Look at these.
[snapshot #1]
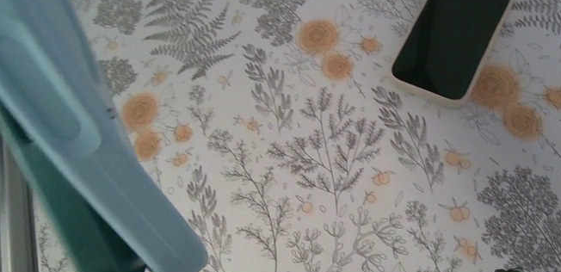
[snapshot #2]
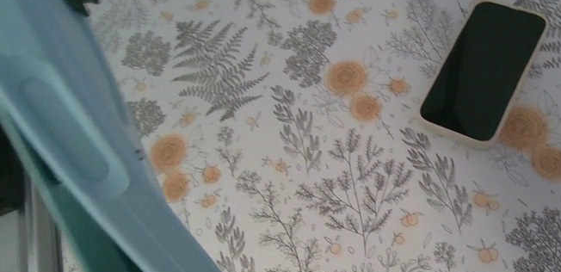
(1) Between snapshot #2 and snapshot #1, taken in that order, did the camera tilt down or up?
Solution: down
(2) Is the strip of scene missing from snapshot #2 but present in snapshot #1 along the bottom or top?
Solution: bottom
